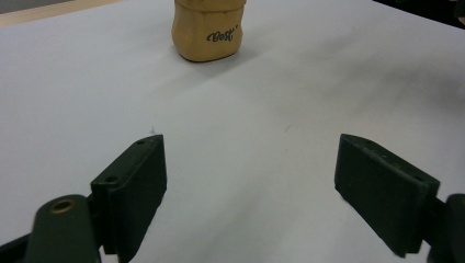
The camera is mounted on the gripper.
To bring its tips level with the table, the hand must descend 7.0 centimeters.
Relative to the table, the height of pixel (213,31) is 4.1 centimeters.
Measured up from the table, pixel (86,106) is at 0.0 centimeters.
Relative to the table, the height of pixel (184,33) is 3.4 centimeters.
